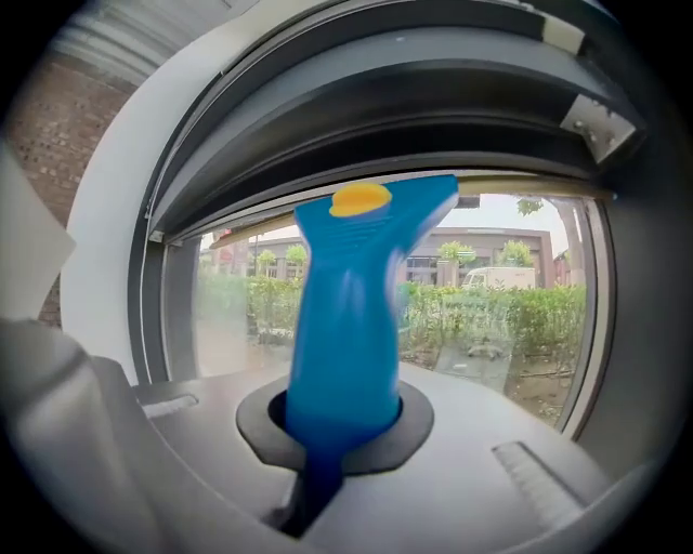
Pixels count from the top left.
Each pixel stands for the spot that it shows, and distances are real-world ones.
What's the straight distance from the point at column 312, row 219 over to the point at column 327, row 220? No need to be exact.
approximately 0.01 m

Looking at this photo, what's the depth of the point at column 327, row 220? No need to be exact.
approximately 0.07 m

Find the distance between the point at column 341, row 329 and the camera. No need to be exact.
approximately 0.05 m

